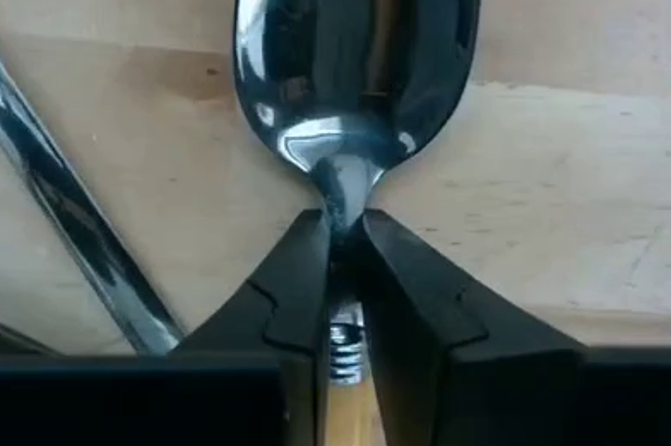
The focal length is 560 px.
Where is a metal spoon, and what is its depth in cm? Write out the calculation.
Location: (358, 4)
Endpoints: (235, 51), (471, 51)
Size in the image = 471 - 235 = 236 px
True size ≈ 3.8 cm
Depth = focal length * true size / size in the image = 560 * 3.8 / 236 = 9.0 cm
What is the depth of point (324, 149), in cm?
9.4
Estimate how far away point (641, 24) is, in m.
0.095
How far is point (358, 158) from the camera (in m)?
0.094
